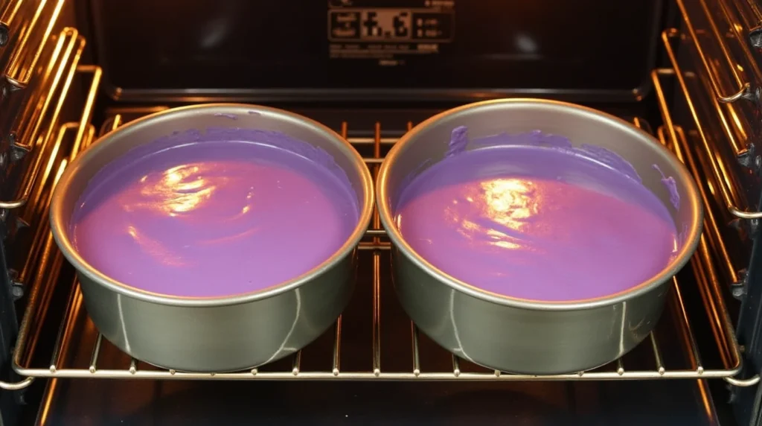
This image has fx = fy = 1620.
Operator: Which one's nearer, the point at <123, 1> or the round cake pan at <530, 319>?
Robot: The round cake pan at <530, 319> is closer to the camera.
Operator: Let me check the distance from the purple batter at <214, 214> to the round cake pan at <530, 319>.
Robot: Best guess: 24.5 cm.
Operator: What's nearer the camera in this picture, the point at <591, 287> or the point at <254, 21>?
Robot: The point at <591, 287>, I think.
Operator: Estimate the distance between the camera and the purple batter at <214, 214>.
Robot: Looks like 110.7 cm.
